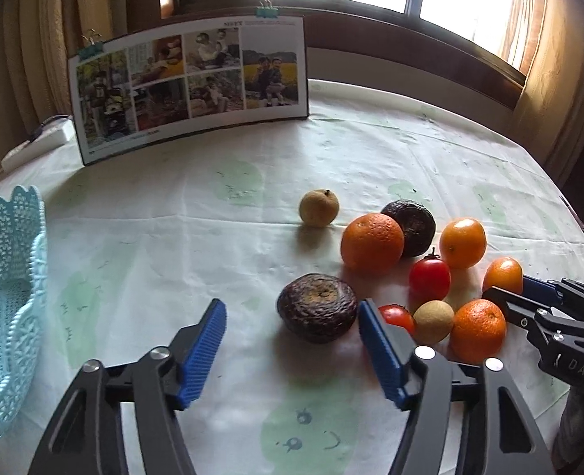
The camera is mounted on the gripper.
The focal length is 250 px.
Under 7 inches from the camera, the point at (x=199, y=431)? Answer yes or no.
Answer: yes
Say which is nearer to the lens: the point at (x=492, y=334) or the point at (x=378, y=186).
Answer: the point at (x=492, y=334)
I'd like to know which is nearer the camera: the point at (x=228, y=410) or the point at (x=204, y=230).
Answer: the point at (x=228, y=410)
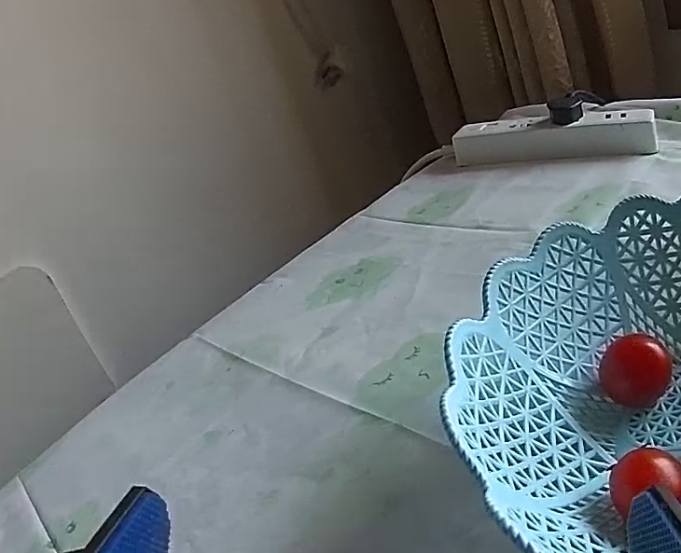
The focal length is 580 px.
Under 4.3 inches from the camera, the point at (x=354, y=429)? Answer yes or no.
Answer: no
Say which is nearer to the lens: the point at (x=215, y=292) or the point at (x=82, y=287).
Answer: the point at (x=82, y=287)
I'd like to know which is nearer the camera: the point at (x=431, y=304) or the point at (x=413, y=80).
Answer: the point at (x=431, y=304)
